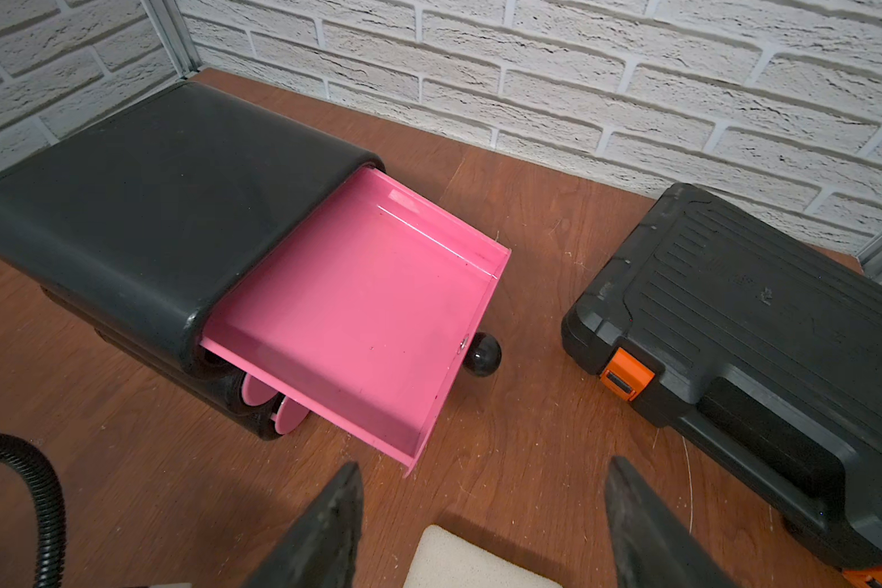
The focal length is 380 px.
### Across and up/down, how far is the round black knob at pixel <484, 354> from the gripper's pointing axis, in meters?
left by 0.003 / down by 0.088

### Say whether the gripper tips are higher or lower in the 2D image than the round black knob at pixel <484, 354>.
lower

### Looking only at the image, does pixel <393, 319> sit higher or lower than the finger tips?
higher

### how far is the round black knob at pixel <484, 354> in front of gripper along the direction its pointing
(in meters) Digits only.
0.156

